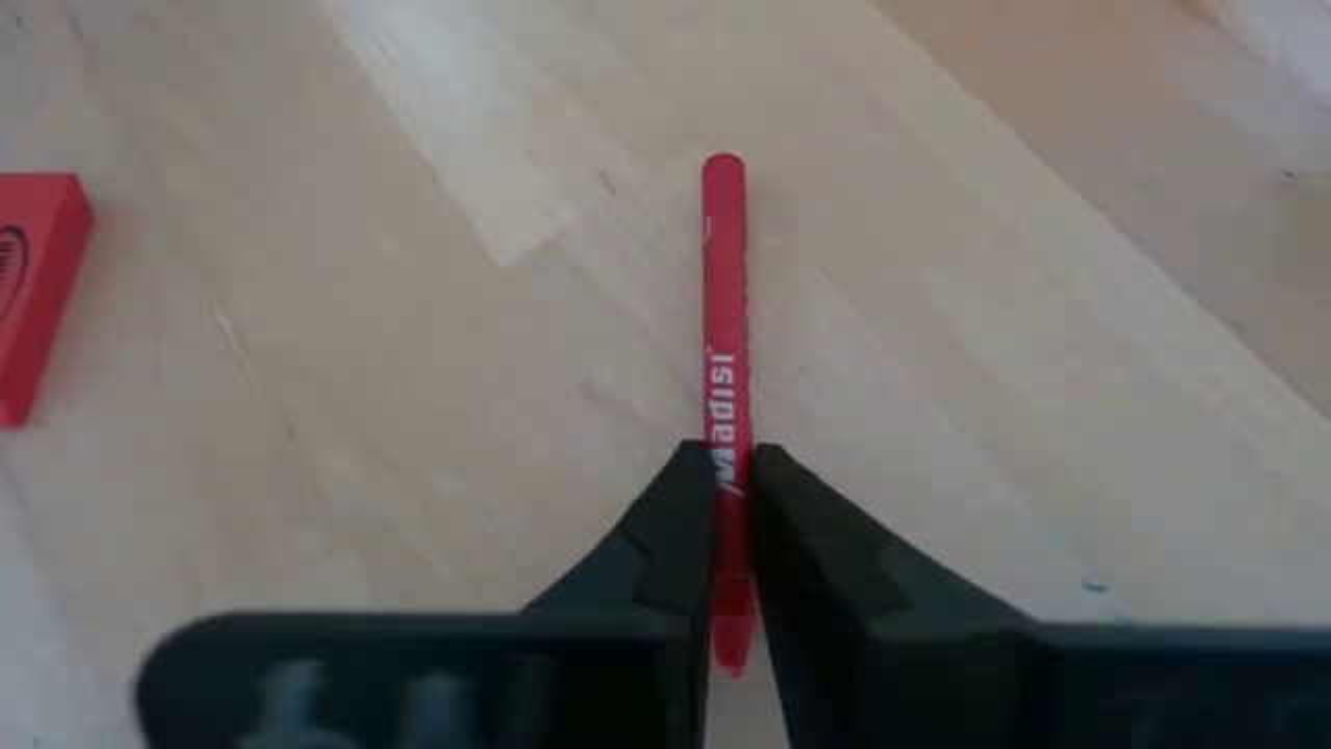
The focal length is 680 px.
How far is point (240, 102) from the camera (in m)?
0.113
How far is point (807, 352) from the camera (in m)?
0.097
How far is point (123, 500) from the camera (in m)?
0.095
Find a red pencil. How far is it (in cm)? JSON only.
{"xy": [728, 425], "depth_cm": 9.1}
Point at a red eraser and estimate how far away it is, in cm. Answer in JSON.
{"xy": [44, 198], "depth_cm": 10.6}
